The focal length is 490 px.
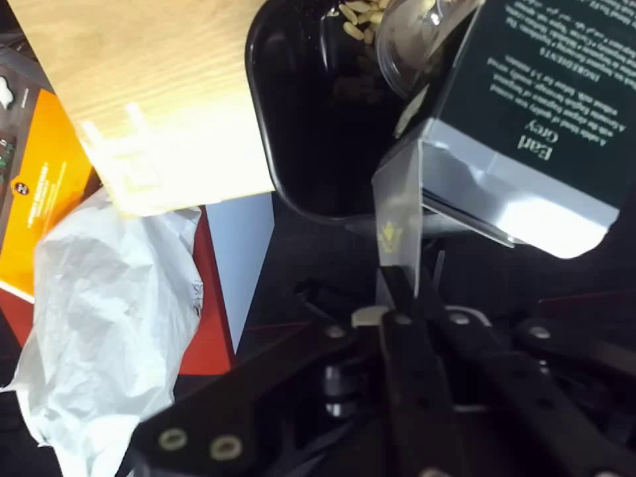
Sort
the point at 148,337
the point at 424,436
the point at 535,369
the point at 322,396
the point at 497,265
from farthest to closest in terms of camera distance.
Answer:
the point at 497,265 → the point at 148,337 → the point at 322,396 → the point at 535,369 → the point at 424,436

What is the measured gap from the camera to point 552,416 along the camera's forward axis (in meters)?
0.084

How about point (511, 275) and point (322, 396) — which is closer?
point (322, 396)

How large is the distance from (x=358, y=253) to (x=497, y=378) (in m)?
1.217

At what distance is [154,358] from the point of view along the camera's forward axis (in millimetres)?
549

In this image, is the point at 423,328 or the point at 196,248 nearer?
the point at 423,328

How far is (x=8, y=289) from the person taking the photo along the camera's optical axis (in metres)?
0.746

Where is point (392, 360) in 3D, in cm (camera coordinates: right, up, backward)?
(1.6, -2.6, -10.2)

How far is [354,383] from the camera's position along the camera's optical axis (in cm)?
12.3

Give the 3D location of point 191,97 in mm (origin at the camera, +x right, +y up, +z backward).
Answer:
(-107, 120, -413)

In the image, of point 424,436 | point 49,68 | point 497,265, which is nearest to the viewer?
point 424,436

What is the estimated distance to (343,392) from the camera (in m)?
0.123

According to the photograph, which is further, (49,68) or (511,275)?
(511,275)

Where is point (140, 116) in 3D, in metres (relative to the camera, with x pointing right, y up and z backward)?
(-0.155, 0.107, -0.427)

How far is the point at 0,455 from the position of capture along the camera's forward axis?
2022 mm

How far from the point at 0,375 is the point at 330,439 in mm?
2082

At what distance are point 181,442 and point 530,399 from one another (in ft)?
0.209

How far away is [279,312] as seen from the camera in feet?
4.723

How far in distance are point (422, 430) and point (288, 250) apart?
125.2 cm

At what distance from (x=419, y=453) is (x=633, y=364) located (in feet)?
0.213

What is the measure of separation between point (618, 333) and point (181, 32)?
1434mm

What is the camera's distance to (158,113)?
42.4 cm

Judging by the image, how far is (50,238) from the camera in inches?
24.46
